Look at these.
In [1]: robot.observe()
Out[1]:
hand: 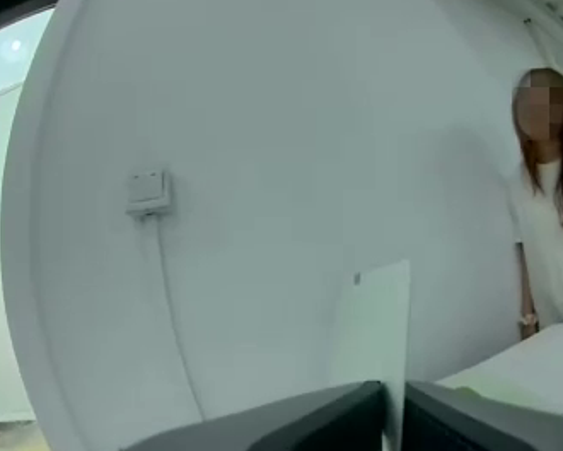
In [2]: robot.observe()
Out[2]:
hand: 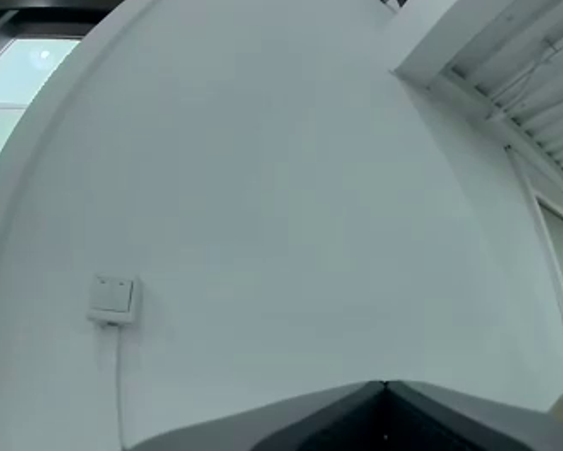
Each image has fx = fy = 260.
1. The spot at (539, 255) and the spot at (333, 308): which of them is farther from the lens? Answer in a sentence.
Comparing the spot at (333, 308) and the spot at (539, 255), the more distant object is the spot at (539, 255).
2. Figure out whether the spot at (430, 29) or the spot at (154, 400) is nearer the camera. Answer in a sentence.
Comparing the spot at (154, 400) and the spot at (430, 29), the smaller distance from the camera belongs to the spot at (154, 400).
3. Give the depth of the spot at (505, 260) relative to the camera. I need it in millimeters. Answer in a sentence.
From the lens, the spot at (505, 260) is about 825mm away.
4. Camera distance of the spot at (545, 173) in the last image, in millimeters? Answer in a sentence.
In camera coordinates, the spot at (545, 173) in the last image has a depth of 1491mm.
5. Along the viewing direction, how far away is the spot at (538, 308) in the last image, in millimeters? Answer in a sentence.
The spot at (538, 308) in the last image lies at roughly 778mm from the camera.
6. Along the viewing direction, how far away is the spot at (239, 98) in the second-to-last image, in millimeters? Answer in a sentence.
The camera sees the spot at (239, 98) in the second-to-last image at a depth of 593mm.
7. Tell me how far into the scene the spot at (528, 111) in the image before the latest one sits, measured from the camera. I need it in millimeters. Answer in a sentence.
The spot at (528, 111) in the image before the latest one sits 478mm from the camera.
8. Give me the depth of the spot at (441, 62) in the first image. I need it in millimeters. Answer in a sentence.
The spot at (441, 62) in the first image has a depth from the camera of 705mm.
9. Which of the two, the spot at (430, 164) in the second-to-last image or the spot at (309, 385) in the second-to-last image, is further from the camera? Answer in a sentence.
Of the pair the spot at (430, 164) in the second-to-last image and the spot at (309, 385) in the second-to-last image, the one farther out is the spot at (430, 164) in the second-to-last image.
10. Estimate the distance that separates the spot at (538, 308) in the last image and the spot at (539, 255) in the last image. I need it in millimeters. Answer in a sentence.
distance from the spot at (538, 308) in the last image to the spot at (539, 255) in the last image is roughly 408mm
